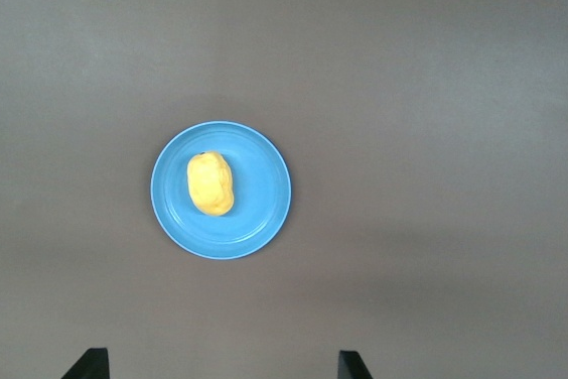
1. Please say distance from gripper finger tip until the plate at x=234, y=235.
The gap from the gripper tips to the plate at x=234, y=235 is around 42.1 cm.
